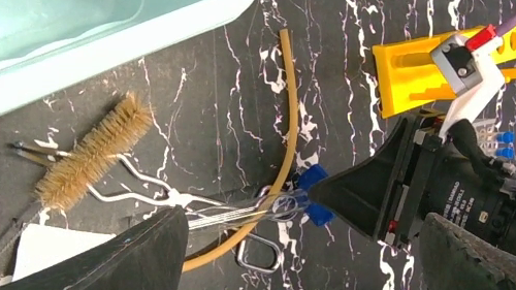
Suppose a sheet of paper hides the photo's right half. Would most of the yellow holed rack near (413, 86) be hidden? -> Yes
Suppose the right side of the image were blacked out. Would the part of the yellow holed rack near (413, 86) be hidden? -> Yes
